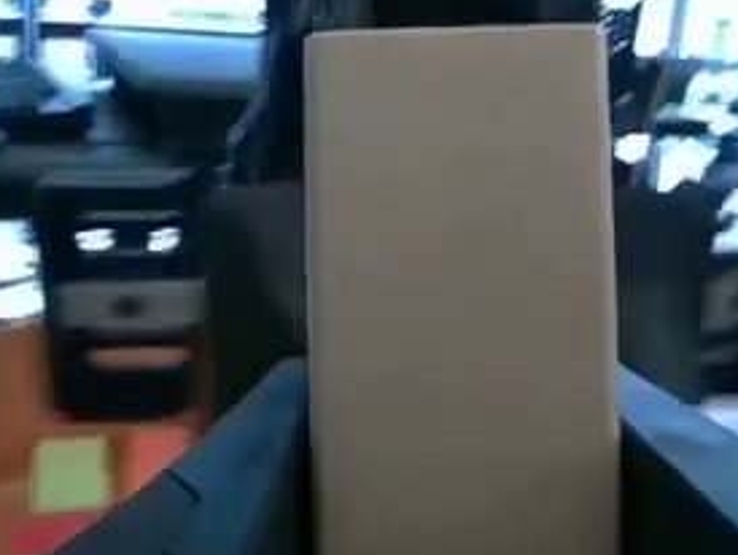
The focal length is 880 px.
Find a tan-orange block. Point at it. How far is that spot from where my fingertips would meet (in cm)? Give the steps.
Where the fingertips would meet: pixel (459, 394), depth ~ 10.9 cm
Tan-orange block: pixel (456, 297), depth ~ 8.4 cm
Forward = object depth - fingertip depth = 8.4 - 10.9 = -2.5 cm
Right of the fingertips ~ -0.3 cm
Down from the fingertips ~ -1.3 cm
Straight-line distance = sqrt(forward**2 + right**2 + down**2) = sqrt((-2.5)**2 + (-0.3)**2 + (-1.3)**2) = 2.8 cm
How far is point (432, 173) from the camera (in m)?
0.085
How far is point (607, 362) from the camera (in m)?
0.084
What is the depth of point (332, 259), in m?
0.084
